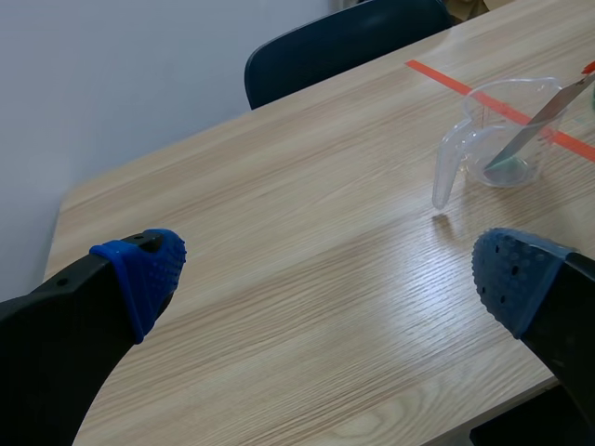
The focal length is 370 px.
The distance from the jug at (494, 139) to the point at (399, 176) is five inches.
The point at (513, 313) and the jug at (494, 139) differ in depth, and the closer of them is the point at (513, 313).
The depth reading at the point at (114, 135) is twenty-nine inches.
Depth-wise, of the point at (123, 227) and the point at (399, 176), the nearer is the point at (399, 176).
